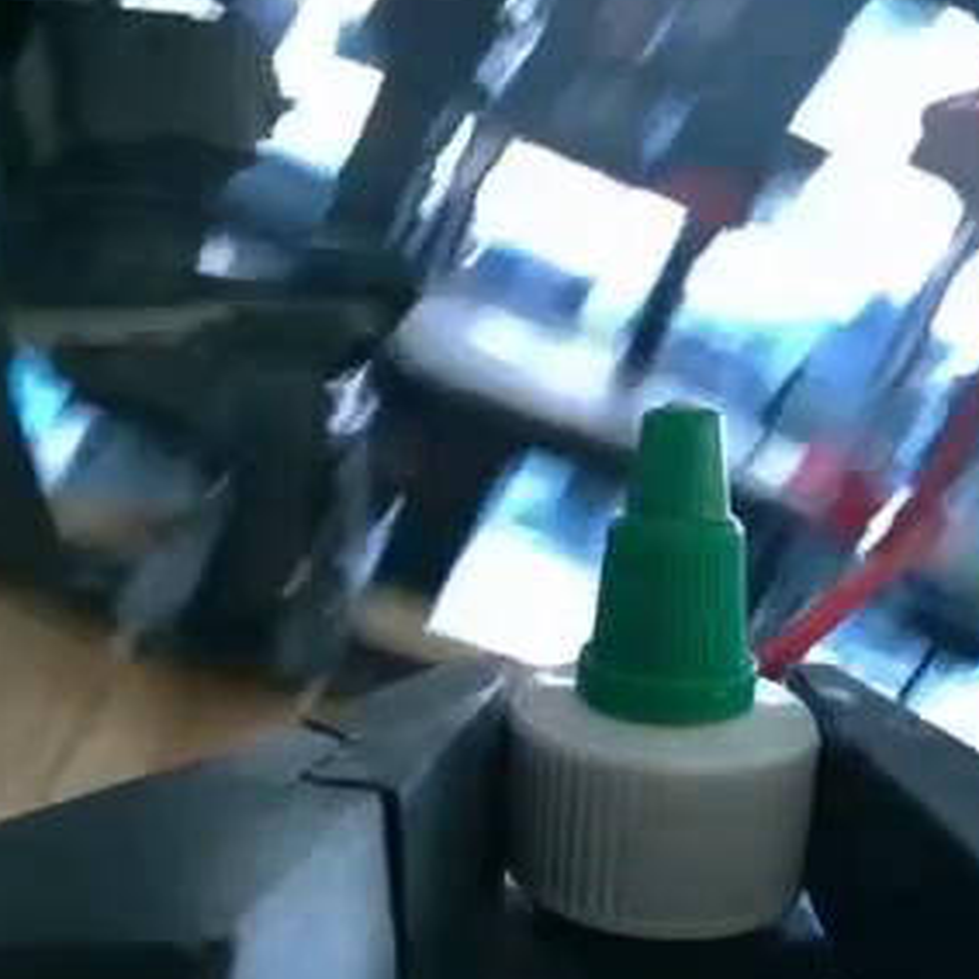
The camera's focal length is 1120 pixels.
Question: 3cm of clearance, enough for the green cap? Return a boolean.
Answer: True

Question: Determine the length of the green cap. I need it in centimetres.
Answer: 2.6cm.

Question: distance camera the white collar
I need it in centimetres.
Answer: 8.5cm.

